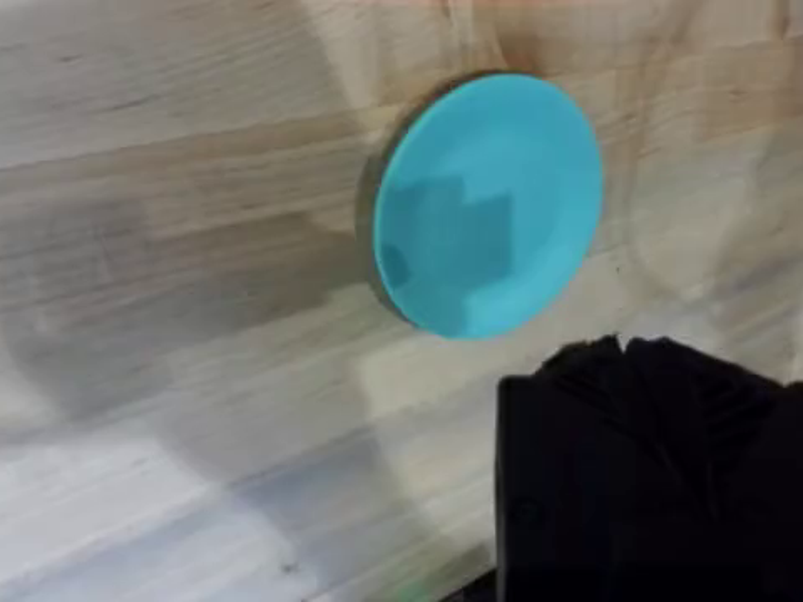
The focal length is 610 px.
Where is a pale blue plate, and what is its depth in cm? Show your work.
Pixel: (485, 214)
Edges: (434, 331), (541, 80)
Apparent span = √((541 - 434)² + (331 - 80)²) = 273 px
Physical span ≈ 11.2 cm
Distance = focal length · physical span / apparent span = 610 · 11.2 / 273 = 25.0 cm
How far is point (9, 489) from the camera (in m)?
0.202
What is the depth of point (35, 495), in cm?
20.8
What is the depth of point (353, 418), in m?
0.271
